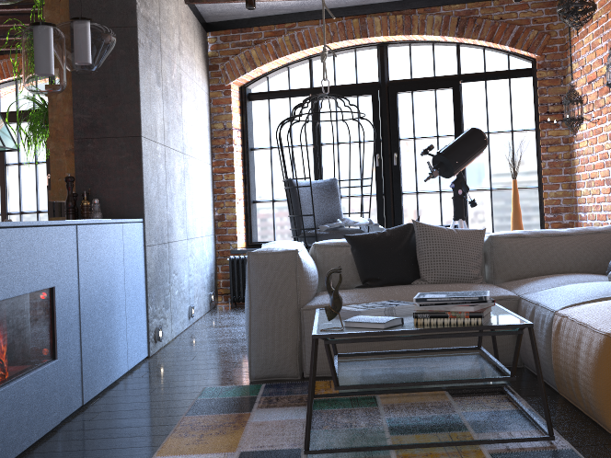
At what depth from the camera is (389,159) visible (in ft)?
25.1

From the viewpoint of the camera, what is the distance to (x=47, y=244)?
11.0ft

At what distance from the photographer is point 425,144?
44860mm

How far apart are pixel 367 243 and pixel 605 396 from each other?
2037 mm

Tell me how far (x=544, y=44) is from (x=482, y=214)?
38240 millimetres

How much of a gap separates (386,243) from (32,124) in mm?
2388

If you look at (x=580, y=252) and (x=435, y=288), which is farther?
(x=580, y=252)

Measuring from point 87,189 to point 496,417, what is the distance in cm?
296

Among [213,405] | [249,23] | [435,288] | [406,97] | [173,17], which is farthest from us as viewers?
[406,97]

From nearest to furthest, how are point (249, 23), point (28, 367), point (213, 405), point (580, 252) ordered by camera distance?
point (28, 367), point (213, 405), point (580, 252), point (249, 23)

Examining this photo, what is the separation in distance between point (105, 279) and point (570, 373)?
2294mm

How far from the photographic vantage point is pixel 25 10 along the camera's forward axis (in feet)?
23.9

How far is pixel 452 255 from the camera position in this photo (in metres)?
4.55

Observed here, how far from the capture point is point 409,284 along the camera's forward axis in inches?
181

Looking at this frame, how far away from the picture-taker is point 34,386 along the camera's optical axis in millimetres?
3178

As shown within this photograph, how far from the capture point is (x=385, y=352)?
348 cm

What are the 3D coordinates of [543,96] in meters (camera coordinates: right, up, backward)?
(2.06, 1.15, -6.92)

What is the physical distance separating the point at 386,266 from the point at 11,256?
7.19ft

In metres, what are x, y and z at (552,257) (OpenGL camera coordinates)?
(1.45, -0.17, -4.72)

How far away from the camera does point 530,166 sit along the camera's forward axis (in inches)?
1712

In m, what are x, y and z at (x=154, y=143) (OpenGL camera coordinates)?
(-0.98, 0.56, -5.36)

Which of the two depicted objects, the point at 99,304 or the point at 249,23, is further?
the point at 249,23

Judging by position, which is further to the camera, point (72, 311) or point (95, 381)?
point (95, 381)
